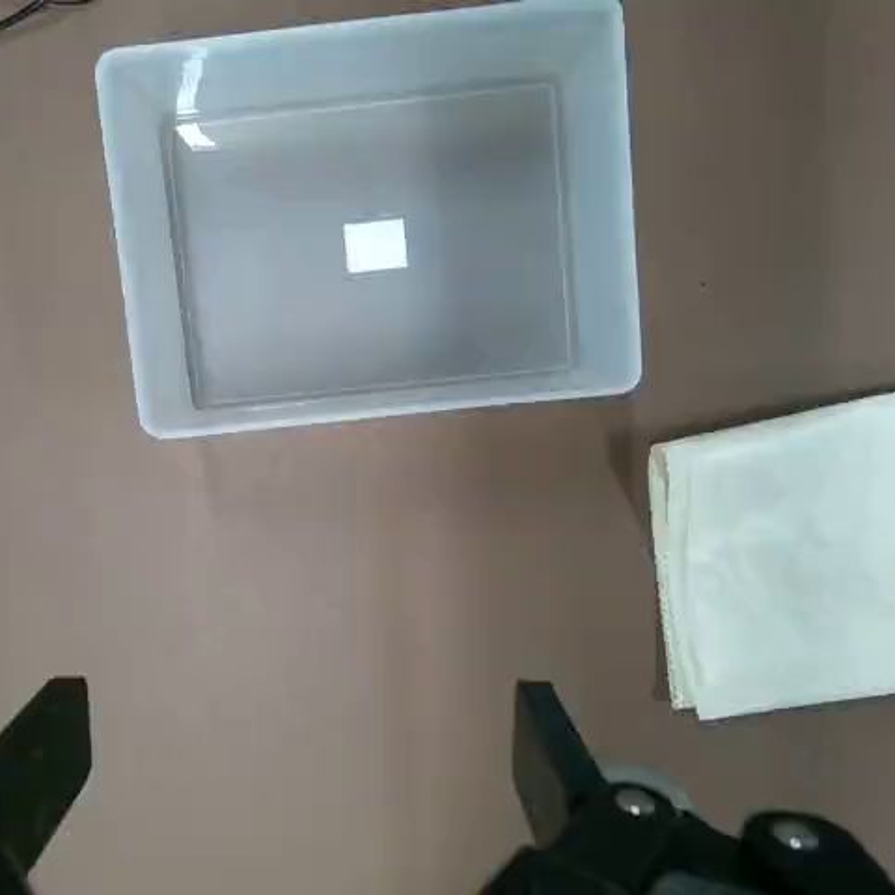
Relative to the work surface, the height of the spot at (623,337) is 8.9 cm.
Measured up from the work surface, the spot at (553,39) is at 6.1 cm.
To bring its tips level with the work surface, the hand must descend 41.8 cm.
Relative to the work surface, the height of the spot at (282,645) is 0.0 cm.
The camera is 56.7 cm above the work surface.
